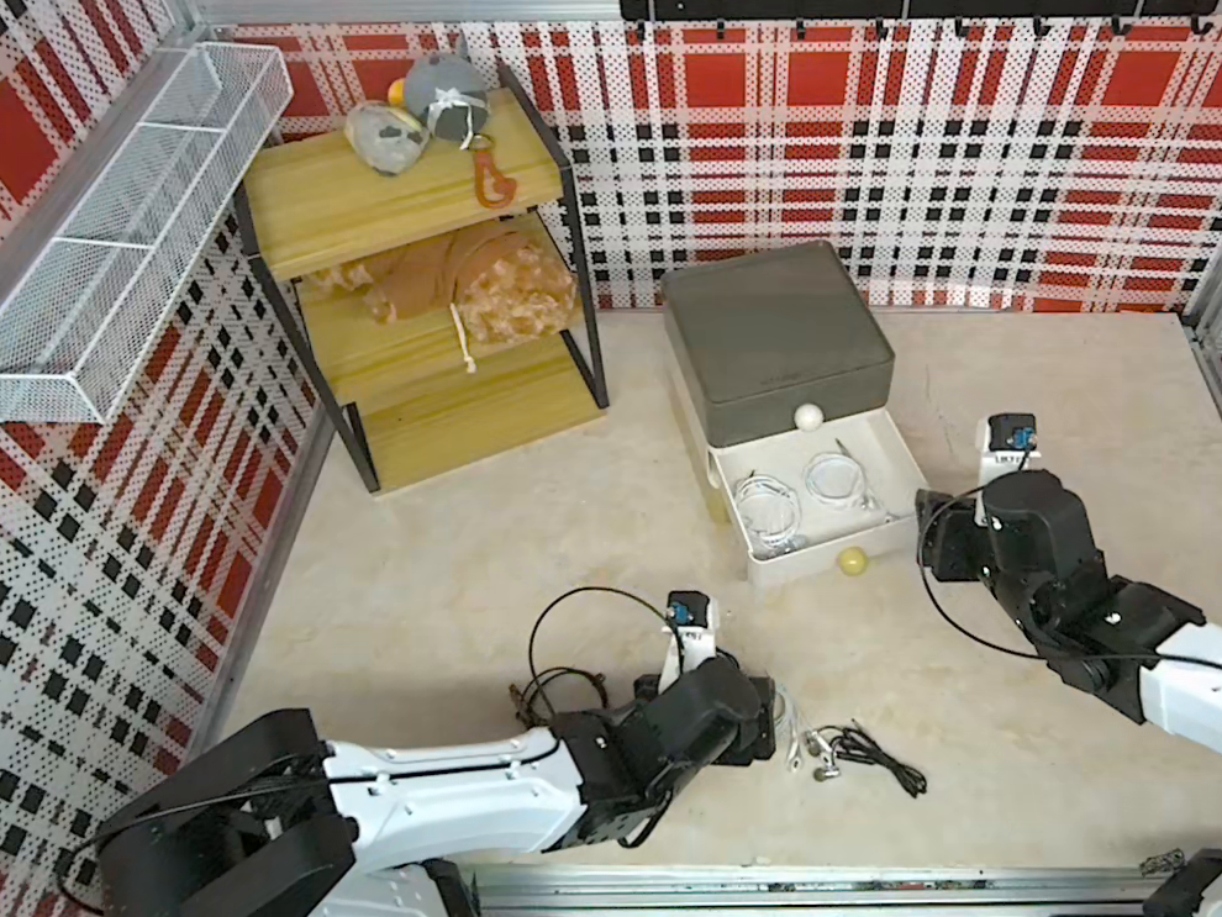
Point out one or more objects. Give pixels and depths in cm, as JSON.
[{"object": "grey top drawer", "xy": [770, 338], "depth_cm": 92.3}, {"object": "white wire mesh basket", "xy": [67, 348], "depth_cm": 69.4}, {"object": "wooden three-tier shelf", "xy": [442, 295], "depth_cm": 92.3}, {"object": "black earphones", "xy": [849, 744], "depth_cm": 86.9}, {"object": "brown plush bear", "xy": [506, 282], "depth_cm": 90.1}, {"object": "grey plush toy", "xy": [448, 91], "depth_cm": 87.6}]
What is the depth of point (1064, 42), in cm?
98.0
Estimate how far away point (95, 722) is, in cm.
78.9
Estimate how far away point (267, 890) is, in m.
0.422
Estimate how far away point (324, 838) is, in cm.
44.3
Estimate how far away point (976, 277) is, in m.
1.262
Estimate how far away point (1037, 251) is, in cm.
122.2
